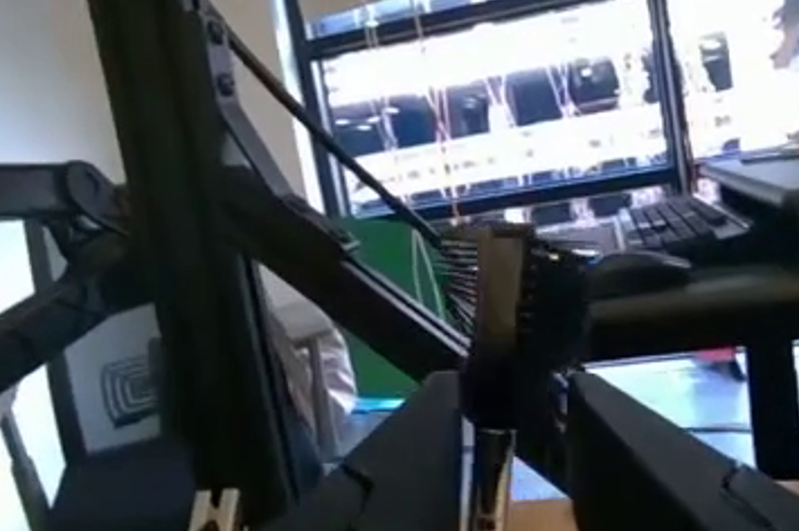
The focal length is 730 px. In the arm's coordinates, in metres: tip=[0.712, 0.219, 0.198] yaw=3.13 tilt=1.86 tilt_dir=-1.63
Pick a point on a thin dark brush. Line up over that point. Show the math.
Thin dark brush: at (496, 356)
Going straight down, the gripper lands at: (527, 398)
Offset right in the picture ≈ -0.004 m
Offset up in the picture ≈ -0.005 m (measured parallel to the ground, though from here the point appears above the landing spot)
Picture right, in the arm's axes = (cos(yaw), sin(yaw)) = (cos(3.13), sin(3.13)) = (-1.000, 0.012)
Picture up, in the arm's axes = (-sin(yaw), cos(yaw)) = (-0.012, -1.000)
Move = offset right × picture right + offset up × picture up = -0.004 × (-1.000, 0.012) + (-0.005) × (-0.012, -1.000) = (0.004, 0.005) m
Target = tip + move = (0.712, 0.219) + (0.004, 0.005) = (0.716, 0.224) m
Distance to move = √(0.004² + 0.005²) = 0.006 m
Lined up before the move (within 0.02 m)? 0.006 < 0.02, so yes
